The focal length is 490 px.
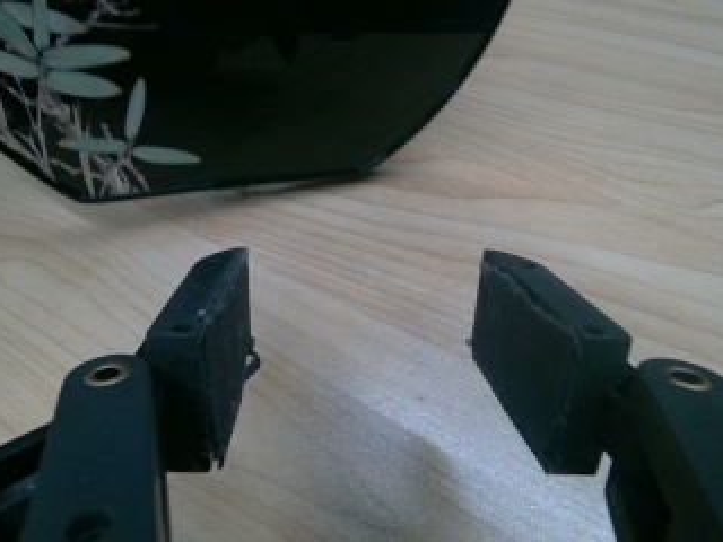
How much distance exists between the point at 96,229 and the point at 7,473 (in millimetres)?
125

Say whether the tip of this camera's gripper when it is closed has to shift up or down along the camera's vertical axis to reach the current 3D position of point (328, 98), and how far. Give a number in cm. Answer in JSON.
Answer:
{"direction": "up", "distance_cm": 6.1}

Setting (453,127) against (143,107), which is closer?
(143,107)

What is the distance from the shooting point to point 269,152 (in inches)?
6.48

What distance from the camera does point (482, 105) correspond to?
22.6 centimetres

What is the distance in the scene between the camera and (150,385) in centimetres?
6.3

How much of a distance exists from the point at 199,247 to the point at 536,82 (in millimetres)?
178

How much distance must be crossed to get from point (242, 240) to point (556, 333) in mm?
115

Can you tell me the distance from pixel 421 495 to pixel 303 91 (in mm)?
118

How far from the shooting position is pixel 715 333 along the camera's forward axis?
5.90 inches

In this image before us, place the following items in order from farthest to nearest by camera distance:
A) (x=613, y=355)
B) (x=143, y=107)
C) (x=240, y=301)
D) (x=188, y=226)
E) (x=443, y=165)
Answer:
(x=443, y=165) → (x=188, y=226) → (x=143, y=107) → (x=240, y=301) → (x=613, y=355)

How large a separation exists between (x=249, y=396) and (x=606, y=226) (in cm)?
13.3

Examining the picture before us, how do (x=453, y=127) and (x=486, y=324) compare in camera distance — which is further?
(x=453, y=127)

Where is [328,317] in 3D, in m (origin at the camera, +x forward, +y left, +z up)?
(0.147, 0.010, -0.014)

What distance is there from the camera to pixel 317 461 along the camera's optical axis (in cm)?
12.0

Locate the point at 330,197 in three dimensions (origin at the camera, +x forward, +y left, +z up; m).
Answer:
(0.182, 0.012, 0.027)

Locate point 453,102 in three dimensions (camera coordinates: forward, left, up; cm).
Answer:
(22.6, -4.1, 7.6)

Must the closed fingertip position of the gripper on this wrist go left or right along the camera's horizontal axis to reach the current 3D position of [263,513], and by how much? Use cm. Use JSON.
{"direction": "left", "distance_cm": 2.2}

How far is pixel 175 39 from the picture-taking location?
5.12 inches

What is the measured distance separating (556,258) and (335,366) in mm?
83

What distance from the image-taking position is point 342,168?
0.179 metres

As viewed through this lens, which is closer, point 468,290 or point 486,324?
point 486,324

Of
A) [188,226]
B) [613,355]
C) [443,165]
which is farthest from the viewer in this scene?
[443,165]

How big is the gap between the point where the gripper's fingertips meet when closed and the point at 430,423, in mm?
40

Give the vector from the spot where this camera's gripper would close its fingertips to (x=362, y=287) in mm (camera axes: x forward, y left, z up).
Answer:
(42, 0, 1)

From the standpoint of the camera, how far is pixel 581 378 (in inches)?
2.90

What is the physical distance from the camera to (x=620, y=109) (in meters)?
0.227
